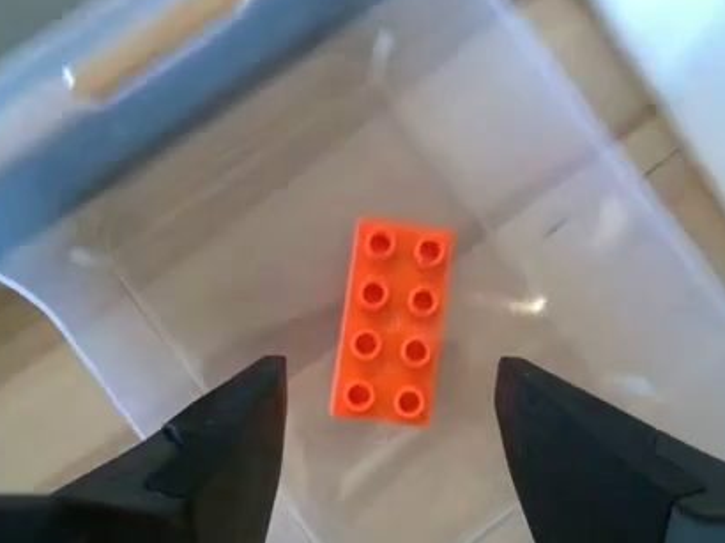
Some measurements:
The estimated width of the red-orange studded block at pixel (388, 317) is 1.3 in.
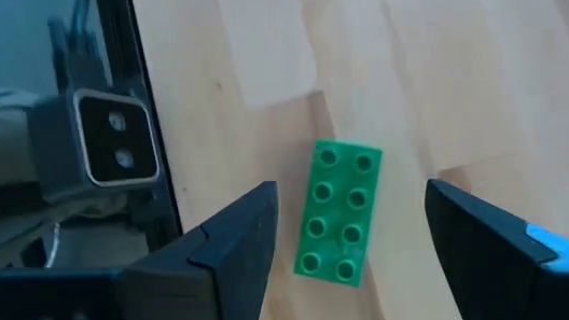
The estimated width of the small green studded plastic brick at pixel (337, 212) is 1.2 in.
